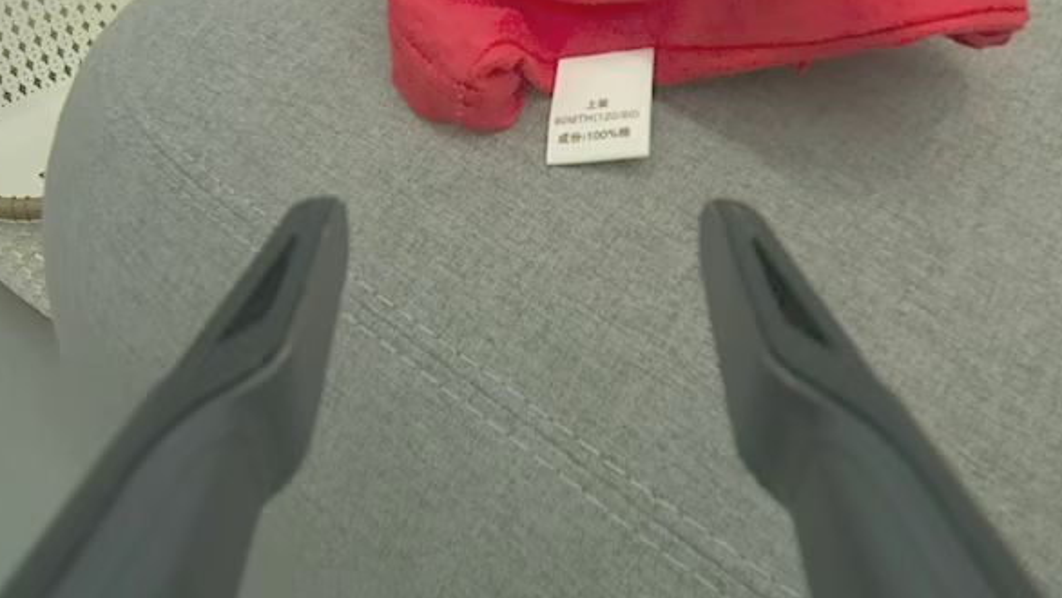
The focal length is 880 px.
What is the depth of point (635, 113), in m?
0.216
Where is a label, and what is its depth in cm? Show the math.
Position in the image: (604, 87)
Endpoints: (600, 55), (600, 160)
Size in pixels = 160 - 55 = 105 px
True size ≈ 2.6 cm
Distance from the camera = focal length * true size / size in pixels = 880 * 2.6 / 105 = 21.8 cm
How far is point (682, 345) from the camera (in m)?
0.188
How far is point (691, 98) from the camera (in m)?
0.229
